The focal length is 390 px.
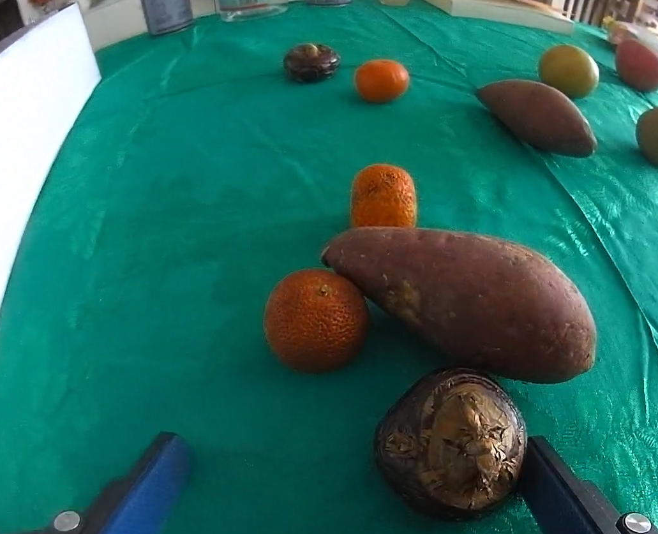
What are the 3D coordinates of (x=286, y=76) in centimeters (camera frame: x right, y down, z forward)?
(-3.3, -14.7, 27.8)

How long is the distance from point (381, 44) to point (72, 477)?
0.384m

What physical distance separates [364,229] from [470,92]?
198 millimetres

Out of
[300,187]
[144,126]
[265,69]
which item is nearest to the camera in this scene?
[300,187]

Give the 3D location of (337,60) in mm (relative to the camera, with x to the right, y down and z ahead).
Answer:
(5, -157, 268)

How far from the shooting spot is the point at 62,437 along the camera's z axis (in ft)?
0.363

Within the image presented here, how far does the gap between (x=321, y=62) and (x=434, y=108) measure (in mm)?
88

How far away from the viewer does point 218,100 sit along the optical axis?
258mm

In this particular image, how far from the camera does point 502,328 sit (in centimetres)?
10.1

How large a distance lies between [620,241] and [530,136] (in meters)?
0.081

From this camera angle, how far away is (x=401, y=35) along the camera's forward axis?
1.143ft

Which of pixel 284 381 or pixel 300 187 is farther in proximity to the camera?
pixel 300 187

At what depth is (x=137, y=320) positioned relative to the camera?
0.465 ft

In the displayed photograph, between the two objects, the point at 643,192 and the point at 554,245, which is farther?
the point at 643,192

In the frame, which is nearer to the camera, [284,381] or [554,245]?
[284,381]

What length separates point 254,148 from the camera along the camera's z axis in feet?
0.692

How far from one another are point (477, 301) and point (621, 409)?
0.077m

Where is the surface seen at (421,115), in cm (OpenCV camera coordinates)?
(5.6, -9.7, 23.1)

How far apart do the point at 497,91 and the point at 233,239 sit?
0.598 ft

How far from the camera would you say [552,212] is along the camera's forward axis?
0.172 m

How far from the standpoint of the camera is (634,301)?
0.448 feet

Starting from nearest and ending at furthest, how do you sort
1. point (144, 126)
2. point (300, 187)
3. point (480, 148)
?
point (300, 187) → point (480, 148) → point (144, 126)

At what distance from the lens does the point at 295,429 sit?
0.370 feet
